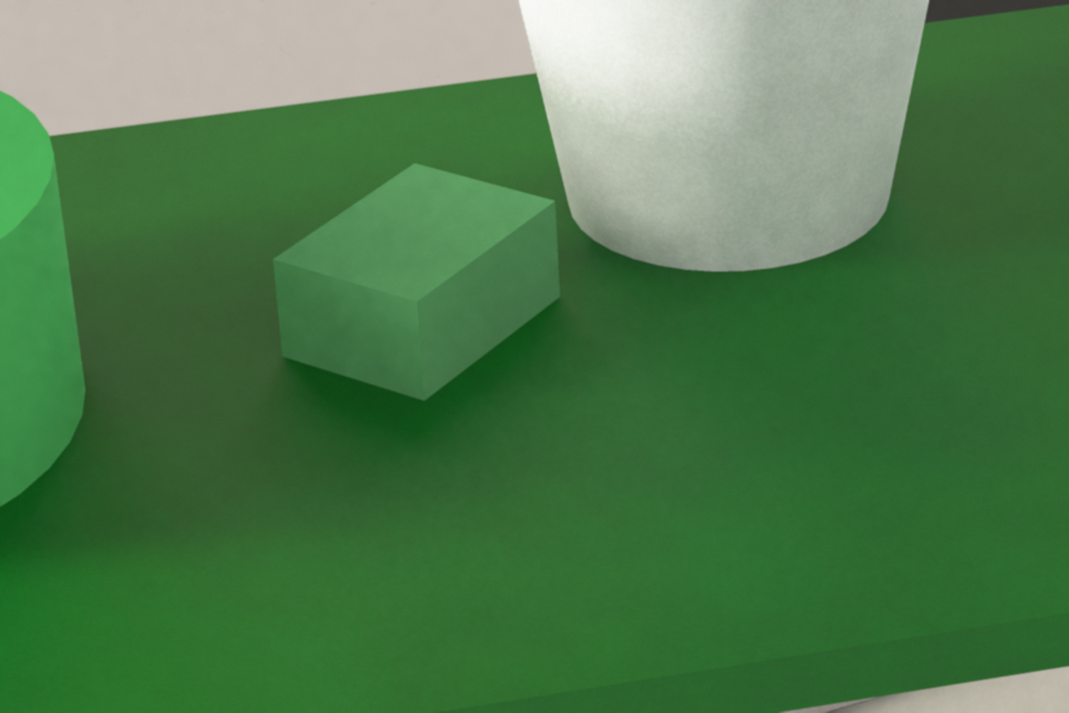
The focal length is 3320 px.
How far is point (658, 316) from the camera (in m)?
0.623
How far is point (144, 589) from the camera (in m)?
0.551
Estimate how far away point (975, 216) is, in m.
0.651
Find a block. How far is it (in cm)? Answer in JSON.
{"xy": [417, 280], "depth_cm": 59.7}
